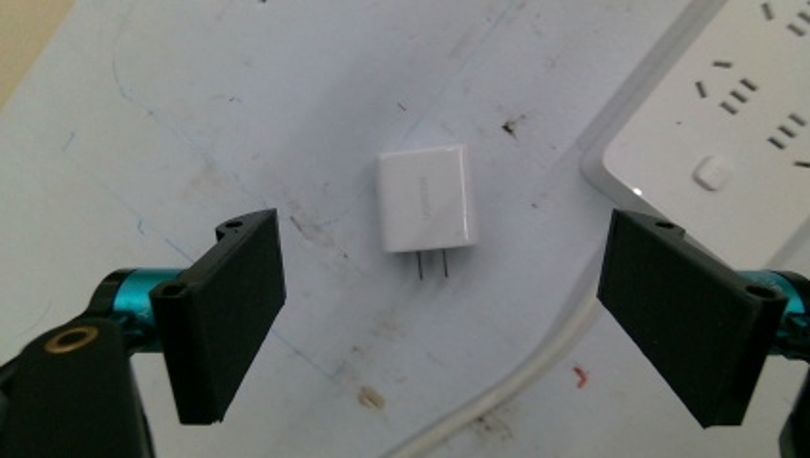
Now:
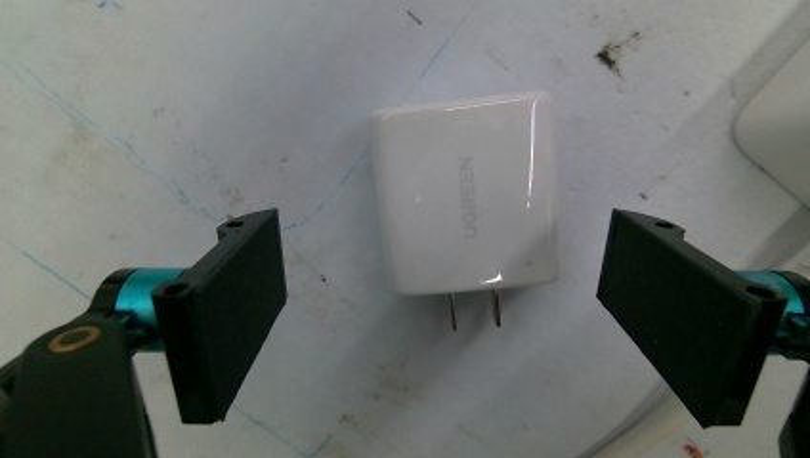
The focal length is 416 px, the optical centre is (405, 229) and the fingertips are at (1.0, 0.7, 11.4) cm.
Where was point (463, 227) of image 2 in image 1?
[422, 214]
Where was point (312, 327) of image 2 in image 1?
[337, 287]
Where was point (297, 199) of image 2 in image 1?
[332, 206]
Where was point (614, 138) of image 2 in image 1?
[514, 172]
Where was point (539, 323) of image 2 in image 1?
[476, 284]
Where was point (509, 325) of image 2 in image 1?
[458, 284]
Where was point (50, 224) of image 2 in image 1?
[184, 222]
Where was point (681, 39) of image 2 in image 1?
[547, 118]
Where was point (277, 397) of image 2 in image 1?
[312, 334]
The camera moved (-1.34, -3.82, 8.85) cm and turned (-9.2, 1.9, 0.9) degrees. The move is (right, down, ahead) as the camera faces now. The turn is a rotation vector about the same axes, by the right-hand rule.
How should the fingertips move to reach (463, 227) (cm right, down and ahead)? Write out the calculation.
Match in image 1: (422, 214)
Lens distortion: small
Corrected for the turn = (422, 214) rotated by (9.2, -1.9, -0.9) degrees = (408, 146)
Parallax in y = 146 - 227 = -81 px
Pixels from centre = 146 - 229 = -83 px
Depth = (focal length · move down - pixels from centre · move ahead) / parallax = (416 · (-3.82) - (-83) · 8.85) / (-81) = (-1589.12 - (-734.55)) / (-81) = -854.57 / (-81) = 10.6 cm
Right of the camera = (x - centre x) · depth / focal length = (463 - 405) · 10.6 / 416 = 1.5 cm
Down from the camera = (y - centre y) · depth / focal length = (227 - 229) · 10.6 / 416 = -0.1 cm
From the fingertips = (right, down, depth) - fingertips = (1.5, -0.1, 10.6) - (1.0, 0.7, 11.4) = (0.5, -0.8, -0.8) cm
Is that point where the fingertips would close? yes
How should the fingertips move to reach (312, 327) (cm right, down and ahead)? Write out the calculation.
Match in image 1: (337, 287)
Lens distortion: small
Corrected for the turn = (337, 287) rotated by (9.2, -1.9, -0.9) degrees = (324, 221)
Parallax in y = 221 - 327 = -106 px
Pixels from centre = 221 - 229 = -8 px
Depth = (focal length · move down - pixels from centre · move ahead) / parallax = (416 · (-3.82) - (-8) · 8.85) / (-106) = (-1589.12 - (-70.8)) / (-106) = -1518.32 / (-106) = 14.3 cm
Right of the camera = (x - centre x) · depth / focal length = (312 - 405) · 14.3 / 416 = -3.2 cm
Down from the camera = (y - centre y) · depth / focal length = (327 - 229) · 14.3 / 416 = 3.4 cm
From the fingertips = (right, down, depth) - fingertips = (-3.2, 3.4, 14.3) - (1.0, 0.7, 11.4) = (-4.2, 2.7, 2.9) cm
Is that point where the fingertips would close? no
